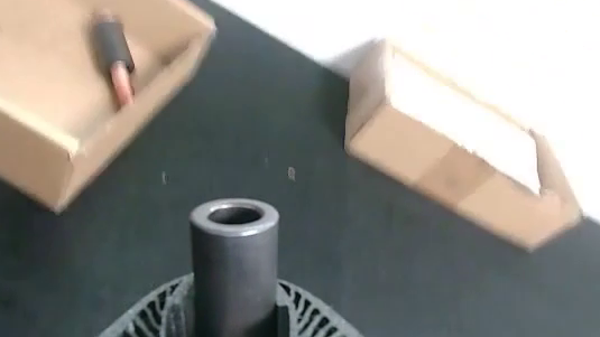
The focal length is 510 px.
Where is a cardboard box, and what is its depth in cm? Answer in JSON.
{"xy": [415, 127], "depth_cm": 35.0}
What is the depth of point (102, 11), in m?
0.33
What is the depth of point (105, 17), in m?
0.32
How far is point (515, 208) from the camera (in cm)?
38.8
